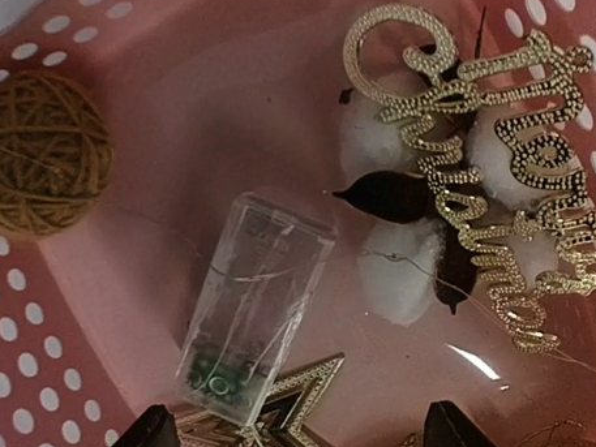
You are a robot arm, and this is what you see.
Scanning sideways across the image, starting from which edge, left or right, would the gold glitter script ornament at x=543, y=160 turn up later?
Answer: left
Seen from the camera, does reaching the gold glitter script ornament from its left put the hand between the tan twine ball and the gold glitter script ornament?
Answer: yes
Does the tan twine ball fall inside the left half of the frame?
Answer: yes
